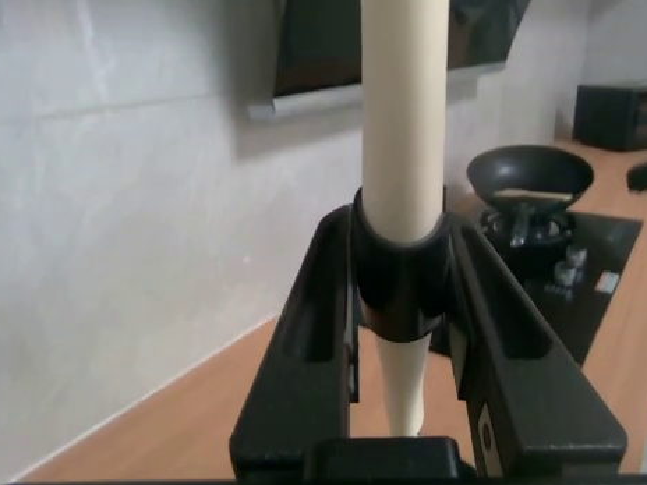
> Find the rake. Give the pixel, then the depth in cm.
I can't answer that: there isn't a rake in the photo.
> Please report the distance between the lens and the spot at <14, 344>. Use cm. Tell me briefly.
The camera depth at the spot at <14, 344> is 54.7 centimetres.
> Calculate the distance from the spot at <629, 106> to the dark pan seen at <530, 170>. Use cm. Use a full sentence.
The distance separating the spot at <629, 106> and the dark pan seen at <530, 170> is roughly 78.3 centimetres.
